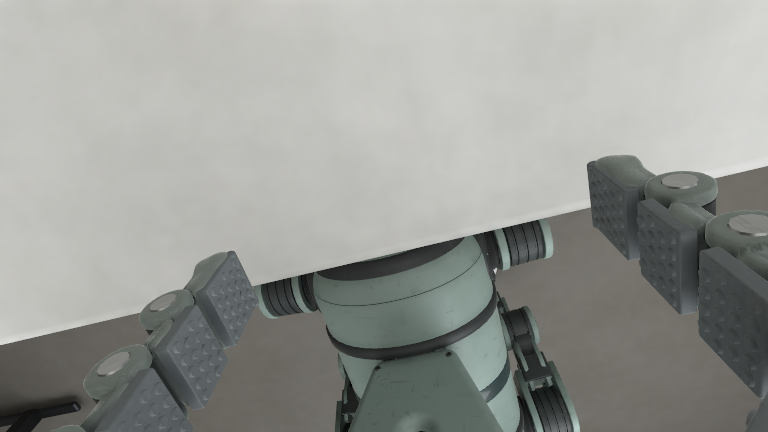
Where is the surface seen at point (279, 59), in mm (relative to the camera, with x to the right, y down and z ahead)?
(-75, -112, 321)

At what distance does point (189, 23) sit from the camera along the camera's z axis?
312mm

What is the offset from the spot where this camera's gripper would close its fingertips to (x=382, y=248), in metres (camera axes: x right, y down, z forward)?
(-0.010, 0.021, 0.237)

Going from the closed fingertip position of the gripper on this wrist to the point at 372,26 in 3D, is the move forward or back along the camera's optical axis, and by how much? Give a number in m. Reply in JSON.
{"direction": "forward", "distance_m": 0.161}

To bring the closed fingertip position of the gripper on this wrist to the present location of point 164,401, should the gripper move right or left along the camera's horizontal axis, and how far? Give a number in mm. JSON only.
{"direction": "left", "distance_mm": 60}

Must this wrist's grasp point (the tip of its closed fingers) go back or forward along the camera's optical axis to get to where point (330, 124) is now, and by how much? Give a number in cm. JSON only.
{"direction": "forward", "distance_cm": 19.1}

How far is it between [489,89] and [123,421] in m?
0.299

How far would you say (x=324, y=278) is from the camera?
614mm

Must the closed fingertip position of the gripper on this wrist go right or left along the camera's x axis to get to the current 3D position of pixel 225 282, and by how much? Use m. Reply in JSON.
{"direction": "left", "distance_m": 0.059}

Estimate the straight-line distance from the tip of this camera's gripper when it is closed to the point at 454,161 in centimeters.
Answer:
21.2

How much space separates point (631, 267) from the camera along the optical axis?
4.141 feet

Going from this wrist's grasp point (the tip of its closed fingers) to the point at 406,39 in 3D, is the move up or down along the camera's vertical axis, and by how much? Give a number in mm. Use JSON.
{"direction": "up", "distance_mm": 130}

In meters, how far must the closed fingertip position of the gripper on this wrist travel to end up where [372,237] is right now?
0.233

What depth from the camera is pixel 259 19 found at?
0.310 meters

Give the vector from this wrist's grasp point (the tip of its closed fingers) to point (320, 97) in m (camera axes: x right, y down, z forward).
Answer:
(-0.055, -0.095, 0.182)

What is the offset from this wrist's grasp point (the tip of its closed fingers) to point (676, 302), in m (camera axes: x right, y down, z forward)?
(0.058, 0.013, -0.047)

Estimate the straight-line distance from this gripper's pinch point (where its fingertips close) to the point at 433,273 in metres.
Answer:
0.432

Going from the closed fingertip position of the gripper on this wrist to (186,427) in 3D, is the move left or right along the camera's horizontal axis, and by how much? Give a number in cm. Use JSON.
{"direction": "left", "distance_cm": 5.7}

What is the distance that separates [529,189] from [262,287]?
47.0 centimetres

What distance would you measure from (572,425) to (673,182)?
32.09 inches
